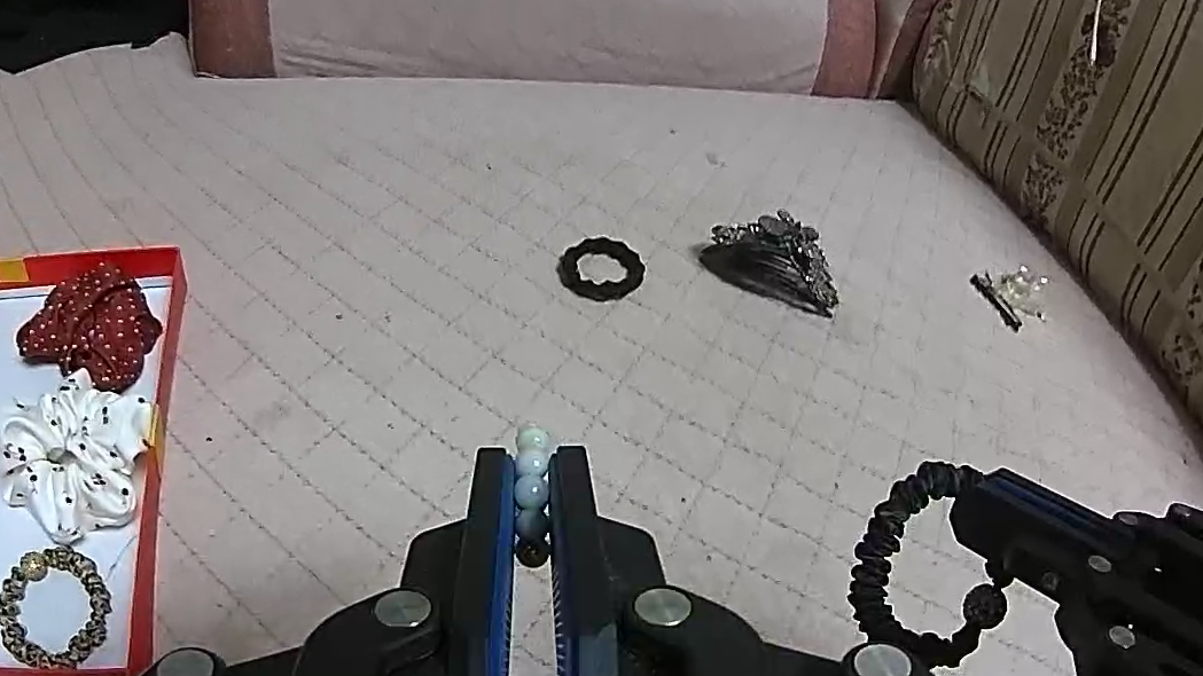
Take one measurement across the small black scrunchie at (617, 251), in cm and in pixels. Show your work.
Real size ≈ 6.0 cm
Edges: (557, 269), (643, 269)
Apparent size = 643 - 557 = 86 px
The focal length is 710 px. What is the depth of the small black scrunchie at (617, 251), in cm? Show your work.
Depth = focal length · real size / apparent size = 710 · 6.0 / 86 = 49.5 cm
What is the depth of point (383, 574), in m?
0.290
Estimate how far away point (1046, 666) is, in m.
0.266
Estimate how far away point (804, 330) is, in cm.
45.7
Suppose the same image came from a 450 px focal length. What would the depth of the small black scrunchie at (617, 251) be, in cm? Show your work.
Depth = focal length · real size / apparent size = 450 · 6.0 / 86 = 31.4 cm
